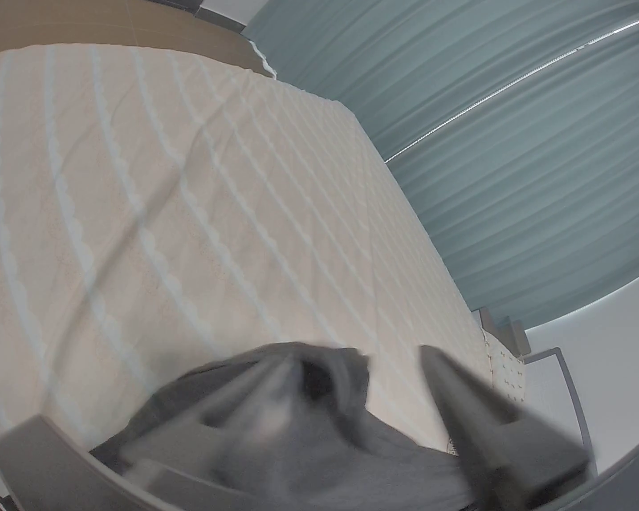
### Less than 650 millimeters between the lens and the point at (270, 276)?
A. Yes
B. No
A

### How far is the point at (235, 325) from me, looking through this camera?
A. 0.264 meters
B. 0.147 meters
A

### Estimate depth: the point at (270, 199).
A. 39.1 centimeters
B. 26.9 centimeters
A

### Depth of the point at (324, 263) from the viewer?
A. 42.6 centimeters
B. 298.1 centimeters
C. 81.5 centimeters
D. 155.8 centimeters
A

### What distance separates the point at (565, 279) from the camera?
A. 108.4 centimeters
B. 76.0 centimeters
A

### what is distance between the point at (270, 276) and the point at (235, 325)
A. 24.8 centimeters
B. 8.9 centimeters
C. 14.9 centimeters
B

